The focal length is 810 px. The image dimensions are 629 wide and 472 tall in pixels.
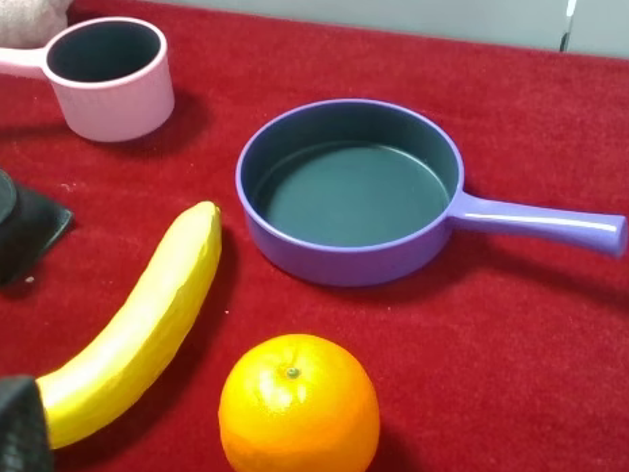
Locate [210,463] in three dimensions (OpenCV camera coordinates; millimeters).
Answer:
(-53, 116, 422)

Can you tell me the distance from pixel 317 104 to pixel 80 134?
18.0 cm

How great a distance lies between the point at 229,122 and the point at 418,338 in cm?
24.4

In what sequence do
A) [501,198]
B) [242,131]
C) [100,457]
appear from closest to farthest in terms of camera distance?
[100,457] → [501,198] → [242,131]

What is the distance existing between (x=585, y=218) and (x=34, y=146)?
39.1 centimetres

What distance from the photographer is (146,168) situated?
1.921 feet

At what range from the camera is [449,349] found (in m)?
0.46

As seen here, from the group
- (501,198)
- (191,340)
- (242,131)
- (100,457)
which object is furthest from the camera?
(242,131)

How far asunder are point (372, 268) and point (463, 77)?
0.23 metres

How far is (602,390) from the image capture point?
44.0cm

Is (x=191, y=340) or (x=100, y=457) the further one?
(x=191, y=340)

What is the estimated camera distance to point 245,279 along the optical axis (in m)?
0.51

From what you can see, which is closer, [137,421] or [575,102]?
[137,421]

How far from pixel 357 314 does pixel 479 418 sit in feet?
0.31

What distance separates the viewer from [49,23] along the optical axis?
66.7 centimetres

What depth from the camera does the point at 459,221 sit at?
48.8 cm

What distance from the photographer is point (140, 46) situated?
0.62 metres

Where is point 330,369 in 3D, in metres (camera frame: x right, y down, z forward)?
(0.007, 0.061, 0.373)

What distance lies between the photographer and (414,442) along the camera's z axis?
42.4 cm

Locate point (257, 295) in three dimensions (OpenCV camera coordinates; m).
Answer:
(-0.035, 0.036, 0.499)

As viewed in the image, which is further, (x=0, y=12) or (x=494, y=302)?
(x=0, y=12)

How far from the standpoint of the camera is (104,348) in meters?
0.43

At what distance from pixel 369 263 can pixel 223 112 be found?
0.698 feet
